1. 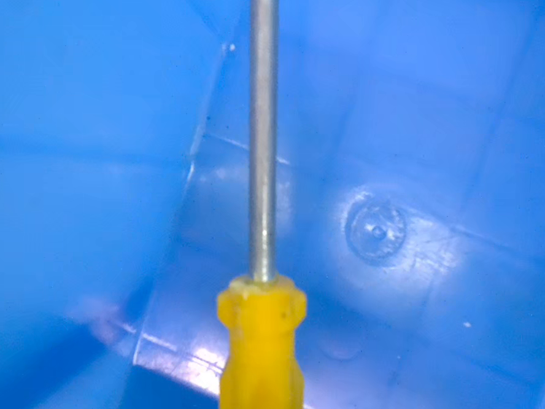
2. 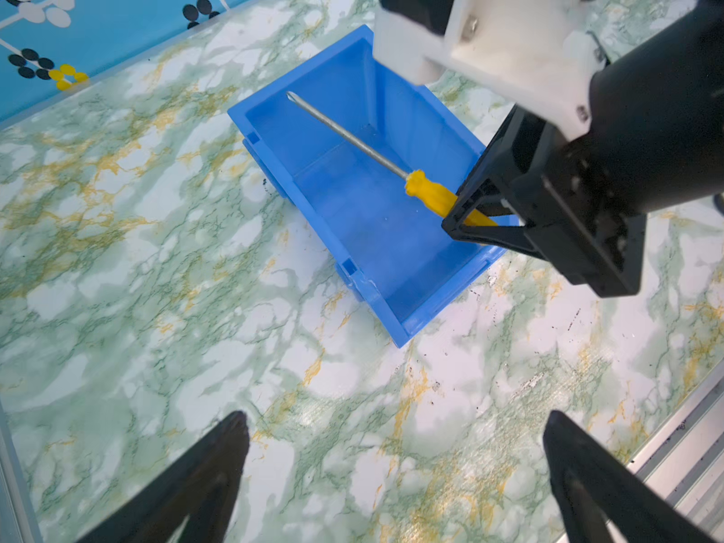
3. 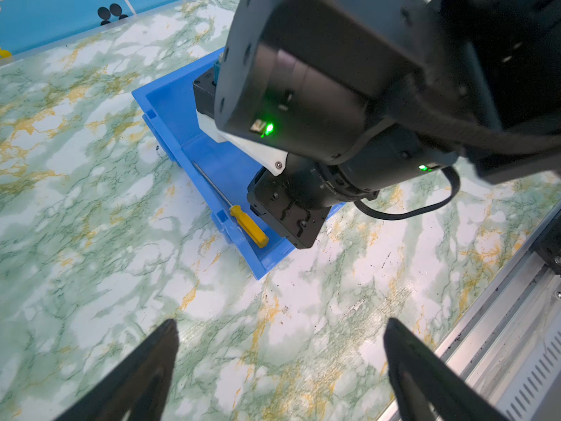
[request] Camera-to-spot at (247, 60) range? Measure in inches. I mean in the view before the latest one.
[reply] Approximately 16.5 in.
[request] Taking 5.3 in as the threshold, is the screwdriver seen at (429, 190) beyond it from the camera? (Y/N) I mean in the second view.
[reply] Y
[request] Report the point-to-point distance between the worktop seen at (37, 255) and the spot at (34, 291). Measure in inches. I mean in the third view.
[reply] Just about 1.6 in.
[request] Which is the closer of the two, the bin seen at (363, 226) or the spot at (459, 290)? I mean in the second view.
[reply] That's the spot at (459, 290).
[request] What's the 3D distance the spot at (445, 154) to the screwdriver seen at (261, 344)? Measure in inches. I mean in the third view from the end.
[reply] Roughly 3.3 in in a straight line.
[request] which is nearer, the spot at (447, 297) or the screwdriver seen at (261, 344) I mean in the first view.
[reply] Looks like the screwdriver seen at (261, 344).
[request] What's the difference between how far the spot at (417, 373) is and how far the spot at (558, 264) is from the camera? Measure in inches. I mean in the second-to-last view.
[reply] The spot at (417, 373) is farther by 7.7 in.
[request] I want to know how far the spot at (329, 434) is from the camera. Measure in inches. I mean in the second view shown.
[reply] Approximately 12.2 in.
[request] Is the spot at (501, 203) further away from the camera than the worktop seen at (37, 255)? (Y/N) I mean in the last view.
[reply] Y
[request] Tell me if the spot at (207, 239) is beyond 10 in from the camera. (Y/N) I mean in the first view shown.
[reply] N
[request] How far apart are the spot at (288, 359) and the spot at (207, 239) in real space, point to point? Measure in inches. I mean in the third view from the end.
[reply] approx 2.6 in
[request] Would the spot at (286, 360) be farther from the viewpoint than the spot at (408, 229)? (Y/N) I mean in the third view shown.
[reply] N
